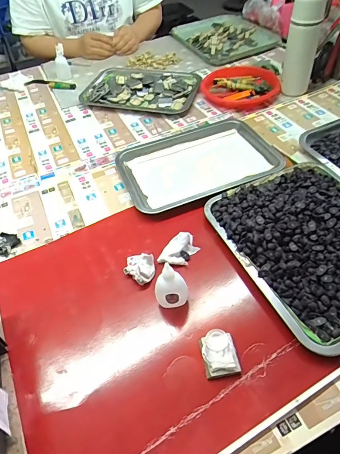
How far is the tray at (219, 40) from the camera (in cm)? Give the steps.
Endpoints: (170, 30), (280, 43)
Physical span ~ 37.7 cm
Span in the image = sqrt((280 - 170)**2 + (43 - 30)**2) = 111 px
Focal length ~ 320 px
Depth = focal length * physical span / span in the image = 320 * 37.7 / 111 = 108.7 cm
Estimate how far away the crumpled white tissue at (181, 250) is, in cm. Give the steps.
Endpoints: (188, 232), (162, 263)
Physical span ~ 6.7 cm
Span in the image = sqrt((188 - 162)**2 + (263 - 232)**2) = 40 px
Depth = focal length * physical span / span in the image = 320 * 6.7 / 40 = 53.6 cm
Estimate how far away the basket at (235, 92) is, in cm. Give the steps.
Endpoints: (200, 88), (280, 88)
Physical span ~ 21.9 cm
Span in the image = 280 - 200 = 80 px
Depth = focal length * physical span / span in the image = 320 * 21.9 / 80 = 87.6 cm
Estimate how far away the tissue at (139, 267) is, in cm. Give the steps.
Endpoints: (142, 253), (142, 285)
Physical span ~ 5.1 cm
Span in the image = 285 - 253 = 32 px
Depth = focal length * physical span / span in the image = 320 * 5.1 / 32 = 51.0 cm
